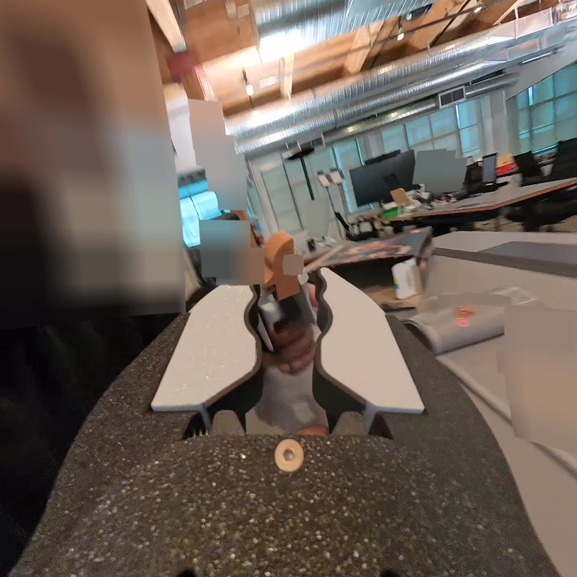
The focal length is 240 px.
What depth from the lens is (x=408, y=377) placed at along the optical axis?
0.231ft

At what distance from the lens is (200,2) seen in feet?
7.84

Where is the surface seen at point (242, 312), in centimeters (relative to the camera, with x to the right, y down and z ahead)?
(-1.8, 0.9, 9.4)

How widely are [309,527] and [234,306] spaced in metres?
0.07

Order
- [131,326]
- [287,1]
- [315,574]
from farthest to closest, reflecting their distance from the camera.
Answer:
[287,1] → [131,326] → [315,574]

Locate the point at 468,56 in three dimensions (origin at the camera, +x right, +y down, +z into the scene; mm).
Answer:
(3153, -4075, 4244)

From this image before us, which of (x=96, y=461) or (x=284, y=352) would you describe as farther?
(x=284, y=352)

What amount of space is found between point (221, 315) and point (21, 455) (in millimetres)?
216

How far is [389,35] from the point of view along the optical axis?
3.85m

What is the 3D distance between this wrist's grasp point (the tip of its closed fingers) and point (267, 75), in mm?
4932

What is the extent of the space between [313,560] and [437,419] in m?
0.04

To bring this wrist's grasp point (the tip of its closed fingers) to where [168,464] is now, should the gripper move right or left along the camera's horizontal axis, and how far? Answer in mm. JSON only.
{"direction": "left", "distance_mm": 24}

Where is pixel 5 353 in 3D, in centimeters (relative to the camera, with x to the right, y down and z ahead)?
(-22.5, 5.1, 19.2)

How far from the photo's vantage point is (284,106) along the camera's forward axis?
4.20m

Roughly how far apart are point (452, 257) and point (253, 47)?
3326 mm

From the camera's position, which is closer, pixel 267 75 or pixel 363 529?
pixel 363 529

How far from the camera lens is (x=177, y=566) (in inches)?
1.45

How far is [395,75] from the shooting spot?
417.8cm

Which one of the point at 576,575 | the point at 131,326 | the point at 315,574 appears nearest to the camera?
the point at 315,574

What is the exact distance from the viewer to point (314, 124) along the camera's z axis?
4.82 meters

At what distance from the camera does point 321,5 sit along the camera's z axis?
2033 millimetres

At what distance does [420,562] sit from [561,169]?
3648mm

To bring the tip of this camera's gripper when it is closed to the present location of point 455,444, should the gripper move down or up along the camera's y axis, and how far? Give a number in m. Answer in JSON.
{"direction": "down", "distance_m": 0.045}

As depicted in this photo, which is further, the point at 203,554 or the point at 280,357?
the point at 280,357

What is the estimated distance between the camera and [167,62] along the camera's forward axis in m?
2.54

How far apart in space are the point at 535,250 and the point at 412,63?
5.41 meters

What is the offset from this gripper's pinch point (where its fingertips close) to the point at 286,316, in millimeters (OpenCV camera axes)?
(-2, 36, 88)
